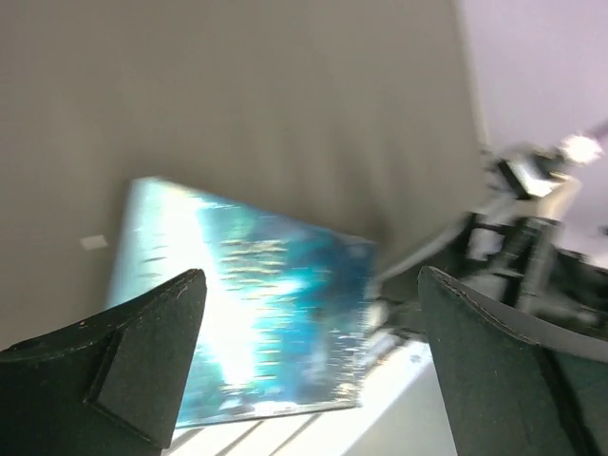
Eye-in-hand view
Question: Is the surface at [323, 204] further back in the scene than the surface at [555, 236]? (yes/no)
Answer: yes

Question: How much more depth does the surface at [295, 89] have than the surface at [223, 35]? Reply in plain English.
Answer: My estimate is 1.8in.

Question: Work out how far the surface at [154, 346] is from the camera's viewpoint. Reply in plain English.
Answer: Roughly 4.0in.

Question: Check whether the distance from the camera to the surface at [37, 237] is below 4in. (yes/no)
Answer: no

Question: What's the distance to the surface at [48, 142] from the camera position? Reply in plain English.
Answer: Roughly 8.3in.

